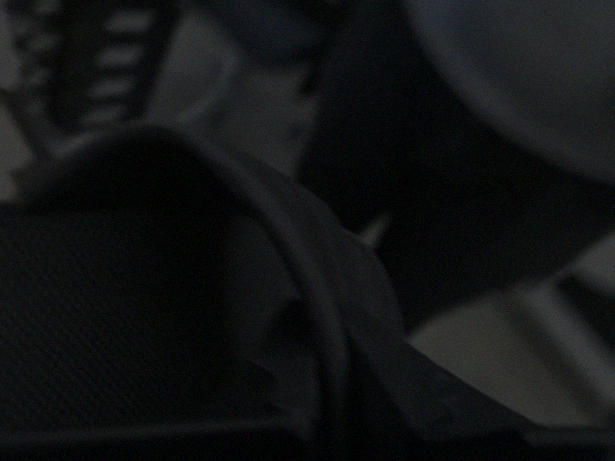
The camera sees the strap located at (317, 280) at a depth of 9cm.
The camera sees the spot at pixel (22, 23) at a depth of 43cm.
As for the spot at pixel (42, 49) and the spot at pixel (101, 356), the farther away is the spot at pixel (42, 49).
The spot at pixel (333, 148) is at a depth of 56cm.
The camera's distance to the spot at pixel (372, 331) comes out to 9cm.
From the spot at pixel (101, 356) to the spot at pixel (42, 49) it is 42cm.
